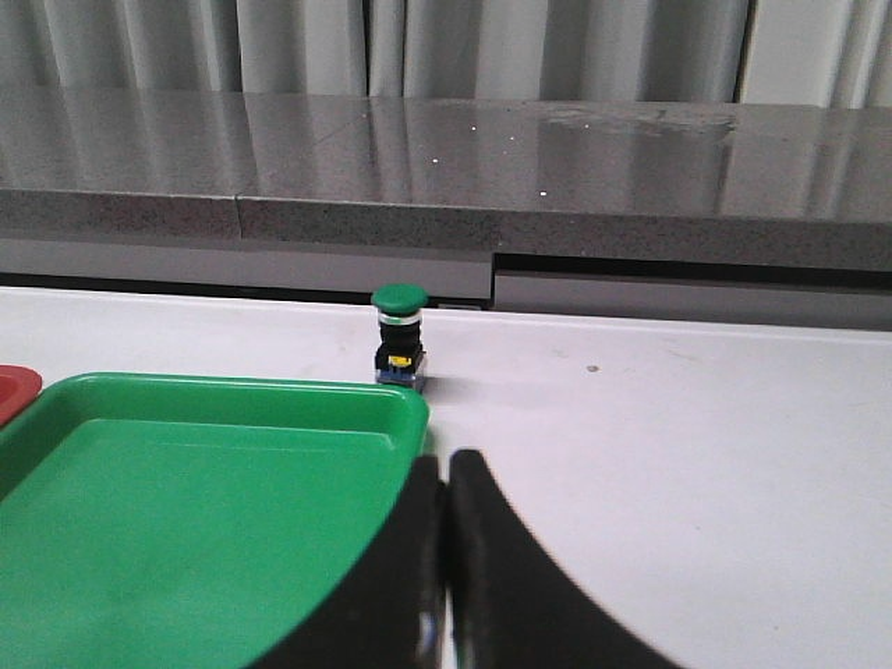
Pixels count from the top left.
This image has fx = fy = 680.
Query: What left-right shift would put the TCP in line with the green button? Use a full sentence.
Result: The off-center distance of the green button from the gripper centerline is 3.3 cm left.
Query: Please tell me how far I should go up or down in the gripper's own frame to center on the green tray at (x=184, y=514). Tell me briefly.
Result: Shift 16.0 cm down.
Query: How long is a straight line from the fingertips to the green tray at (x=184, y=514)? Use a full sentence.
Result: The gap between the jaw tips and the green tray is about 30.6 cm.
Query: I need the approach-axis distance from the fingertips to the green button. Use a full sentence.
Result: The fingertips would come level with the green button after a forward move of 33.3 cm.
